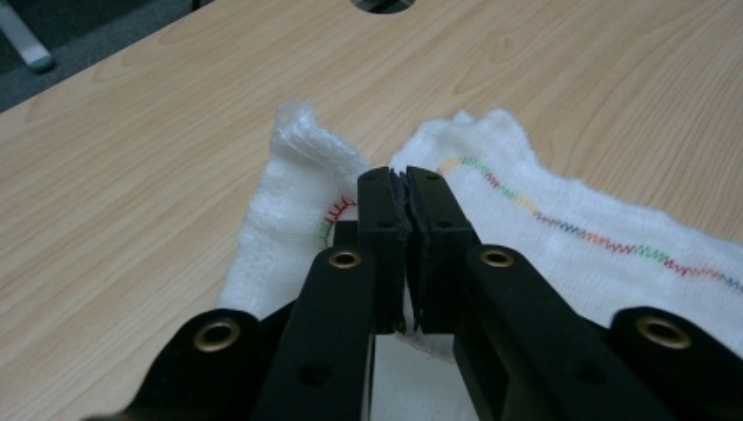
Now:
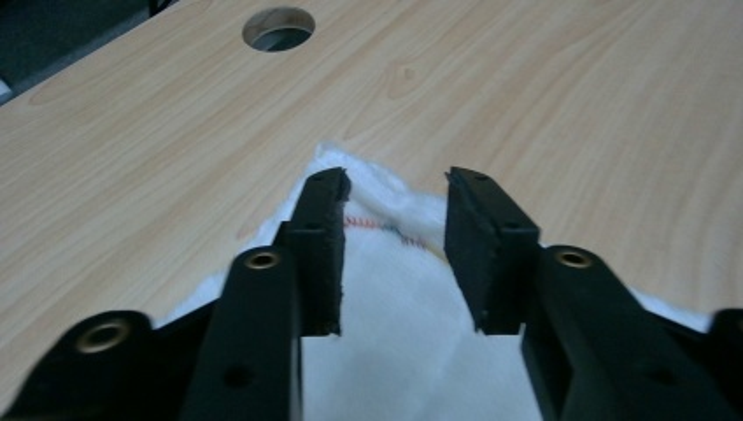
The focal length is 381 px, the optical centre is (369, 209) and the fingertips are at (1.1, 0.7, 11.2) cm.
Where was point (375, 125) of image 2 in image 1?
[482, 84]
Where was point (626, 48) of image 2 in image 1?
[709, 34]
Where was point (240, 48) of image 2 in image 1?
[349, 8]
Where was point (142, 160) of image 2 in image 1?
[270, 98]
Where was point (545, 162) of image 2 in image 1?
[638, 126]
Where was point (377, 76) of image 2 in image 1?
[479, 42]
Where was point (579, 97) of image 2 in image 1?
[667, 73]
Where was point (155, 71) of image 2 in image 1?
[271, 22]
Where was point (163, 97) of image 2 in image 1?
[283, 45]
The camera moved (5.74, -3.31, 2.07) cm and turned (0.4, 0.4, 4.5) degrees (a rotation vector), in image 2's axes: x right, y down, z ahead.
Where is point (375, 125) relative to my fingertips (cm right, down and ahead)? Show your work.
In image 1: (482, 84)
Lens distortion: small
With the camera's turn undone = (482, 84) rotated by (-0.4, -0.4, -4.5) degrees = (469, 79)
Disparity in x = 469 - 375 = 94 px
Pixels from centre = 469 - 369 = 100 px
Depth = (focal length · move right - pixels from centre · move ahead) / disparity = (381 · 5.74 - 100 · 2.07) / 94 = (2186.94 - 207) / 94 = 1979.94 / 94 = 21.1 cm
Right of the camera = (x - centre x) · depth / focal length = (375 - 369) · 21.1 / 381 = 0.3 cm
Down from the camera = (y - centre y) · depth / focal length = (125 - 209) · 21.1 / 381 = -4.7 cm
Offset = (right, down, depth) - fingertips = (0.3, -4.7, 21.1) - (1.1, 0.7, 11.2) = (-0.8, -5.4, 9.9) cm
Between the fingers? no
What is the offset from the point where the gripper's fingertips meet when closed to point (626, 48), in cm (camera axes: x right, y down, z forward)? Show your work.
In image 1: (709, 34)
Lens distortion: small
With the camera's turn undone = (709, 34) rotated by (-0.4, -0.4, -4.5) degrees = (689, 13)
Disparity in x = 689 - 626 = 63 px
Pixels from centre = 689 - 369 = 320 px
Depth = (focal length · move right - pixels from centre · move ahead) / disparity = (381 · 5.74 - 320 · 2.07) / 63 = (2186.94 - 662.4) / 63 = 1524.54 / 63 = 24.2 cm
Right of the camera ≈ 16.5 cm
Down from the camera ≈ -10.4 cm
Offset = (right, down, depth) - fingertips = (16.5, -10.4, 24.2) - (1.1, 0.7, 11.2) = (15.4, -11.1, 13.0) cm
Between the fingers? no
